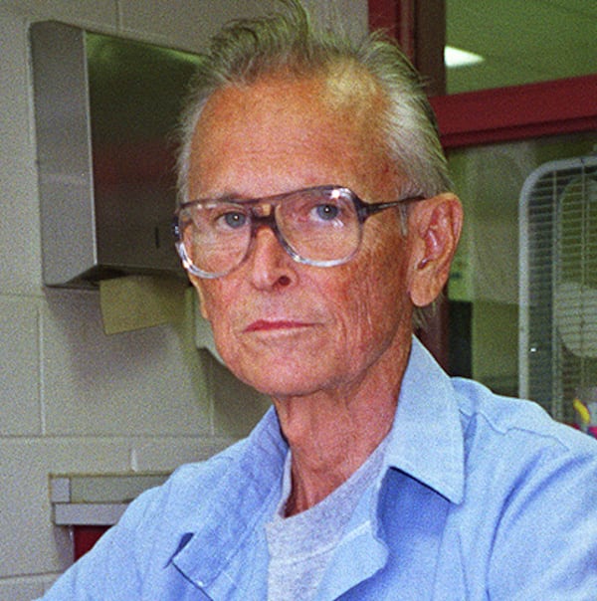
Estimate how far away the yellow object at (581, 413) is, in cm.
238.9
